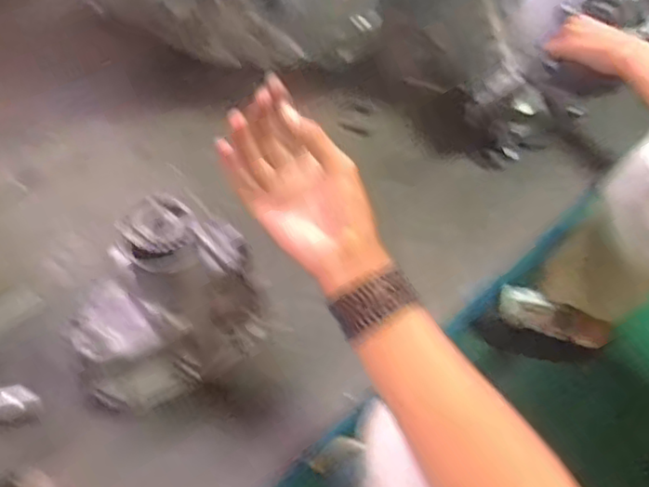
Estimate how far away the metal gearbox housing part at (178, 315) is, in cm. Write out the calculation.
Edge pixels: (155, 193), (155, 407)
True size ≈ 19.3 cm
Apparent size = 407 - 193 = 214 px
Focal length ≈ 650 px
Depth = focal length * true size / apparent size = 650 * 19.3 / 214 = 58.6 cm
